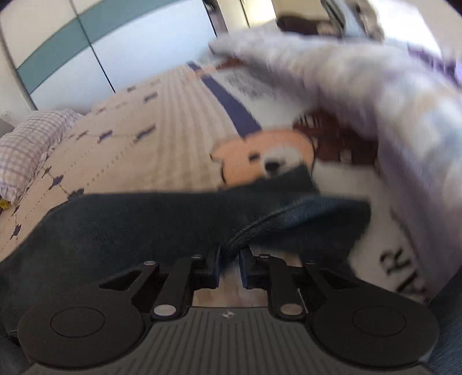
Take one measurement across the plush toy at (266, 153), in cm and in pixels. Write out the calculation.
True size ≈ 11.1 cm
Edge pixels: (221, 164), (312, 143)
Size in the image = √((312 - 221)² + (164 - 143)²) = 93 px
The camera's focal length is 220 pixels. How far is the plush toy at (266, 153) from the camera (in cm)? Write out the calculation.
Depth = focal length · true size / size in the image = 220 · 11.1 / 93 = 26.3 cm
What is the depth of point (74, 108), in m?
1.316
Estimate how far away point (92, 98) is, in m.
1.322
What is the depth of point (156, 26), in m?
1.114
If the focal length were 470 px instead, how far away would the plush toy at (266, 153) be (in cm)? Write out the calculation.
Depth = focal length · true size / size in the image = 470 · 11.1 / 93 = 56.1 cm
